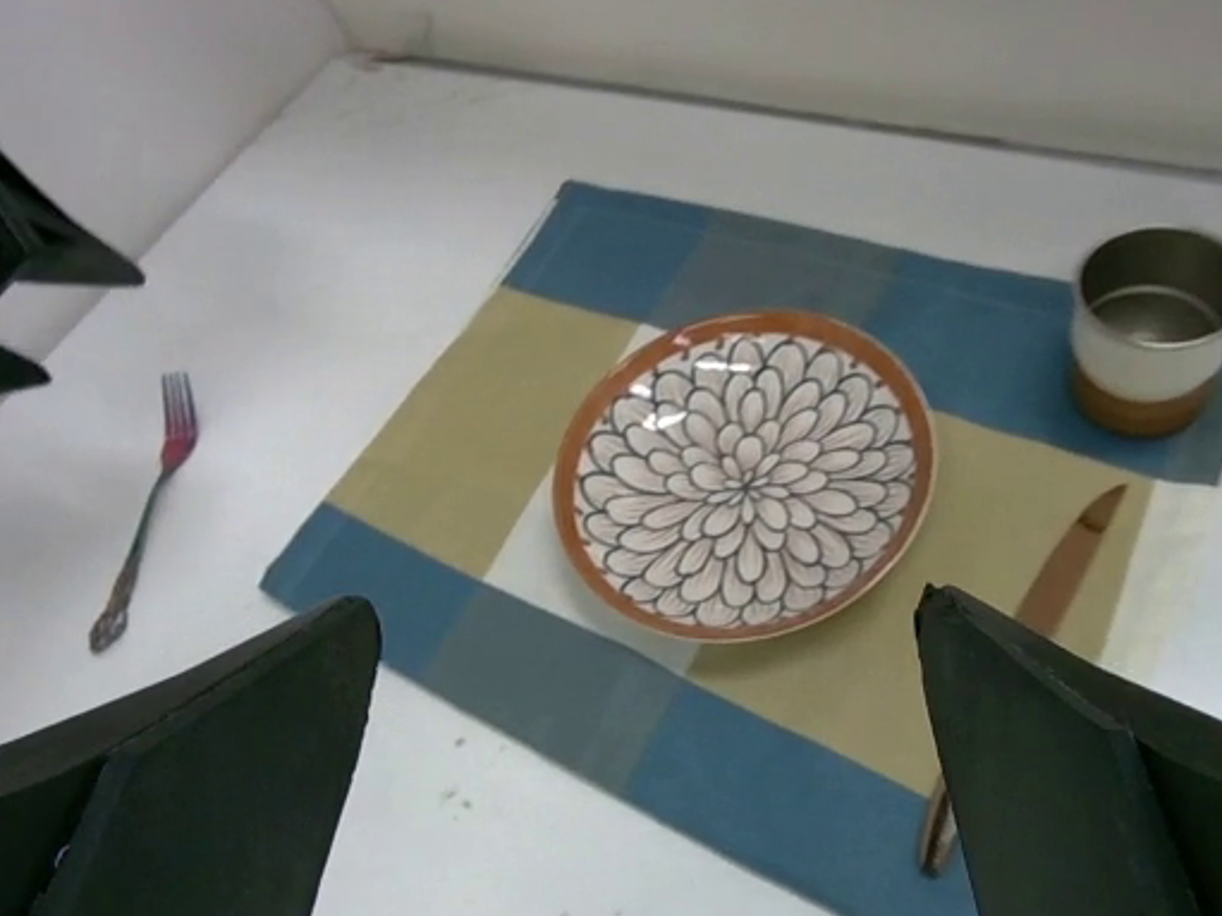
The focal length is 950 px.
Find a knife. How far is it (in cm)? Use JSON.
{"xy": [1043, 606], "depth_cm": 44.9}
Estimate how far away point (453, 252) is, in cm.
69.8
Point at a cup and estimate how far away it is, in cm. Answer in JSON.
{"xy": [1161, 307], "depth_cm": 47.8}
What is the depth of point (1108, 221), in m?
0.57
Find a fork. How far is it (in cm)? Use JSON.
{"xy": [182, 431], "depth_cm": 66.3}
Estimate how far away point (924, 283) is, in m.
0.57
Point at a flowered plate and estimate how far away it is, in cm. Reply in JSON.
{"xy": [747, 474], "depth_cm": 52.4}
